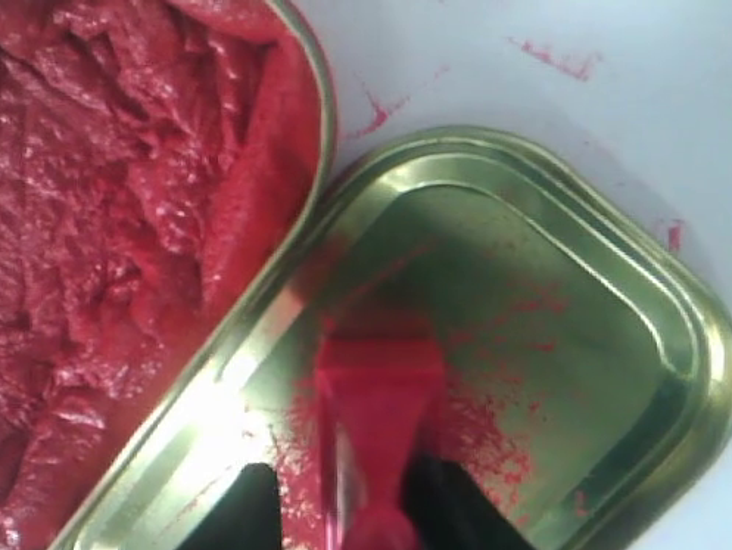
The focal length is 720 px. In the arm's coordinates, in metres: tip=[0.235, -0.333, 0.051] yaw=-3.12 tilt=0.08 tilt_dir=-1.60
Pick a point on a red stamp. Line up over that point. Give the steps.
Red stamp: at (374, 428)
Going straight down, the gripper lands at: (349, 515)
Offset right in the image ≈ 0.003 m
Offset up in the image ≈ 0.019 m
Image right, in the arm's axes = (cos(yaw), sin(yaw)) = (cos(-3.12), sin(-3.12)) = (-1.000, -0.022)
Image up, in the arm's axes = (-sin(yaw), cos(yaw)) = (0.022, -1.000)
Move = offset right × image right + offset up × image up = 0.003 × (-1.000, -0.022) + 0.019 × (0.022, -1.000) = (-0.003, -0.019) m
New position = tip + move = (0.235, -0.333) + (-0.003, -0.019) = (0.232, -0.352) m
Distance to move = √((-0.003)² + (-0.019)²) = 0.019 m
Lined up before the move (within 0.02 m)? 0.019 < 0.02, so yes
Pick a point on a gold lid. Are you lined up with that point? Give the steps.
Gold lid: at (607, 339)
Going straight down, the gripper lands at: (349, 515)
Offset right in the image ≈ 0.048 m
Offset up in the image ≈ 0.024 m
Image right, in the arm's axes = (cos(yaw), sin(yaw)) = (cos(-3.12), sin(-3.12)) = (-1.000, -0.022)
Image up, in the arm's axes = (-sin(yaw), cos(yaw)) = (0.022, -1.000)
Move = offset right × image right + offset up × image up = 0.048 × (-1.000, -0.022) + 0.024 × (0.022, -1.000) = (-0.047, -0.025) m
New position = tip + move = (0.235, -0.333) + (-0.047, -0.025) = (0.188, -0.358) m
Distance to move = √((-0.047)² + (-0.025)²) = 0.053 m
Lined up (within 0.02 m)? 0.053 ≥ 0.02, so no
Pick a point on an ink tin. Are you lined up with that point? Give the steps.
Ink tin: at (320, 120)
Going straight down, the gripper lands at: (349, 515)
Offset right in the image ≈ -0.006 m
Offset up in the image ≈ 0.063 m
Image right, in the arm's axes = (cos(yaw), sin(yaw)) = (cos(-3.12), sin(-3.12)) = (-1.000, -0.022)
Image up, in the arm's axes = (-sin(yaw), cos(yaw)) = (0.022, -1.000)
Move = offset right × image right + offset up × image up = -0.006 × (-1.000, -0.022) + 0.063 × (0.022, -1.000) = (0.007, -0.063) m
New position = tip + move = (0.235, -0.333) + (0.007, -0.063) = (0.242, -0.396) m
Distance to move = √(0.007² + (-0.063)²) = 0.063 m
Lined up (within 0.02 m)? 0.063 ≥ 0.02, so no
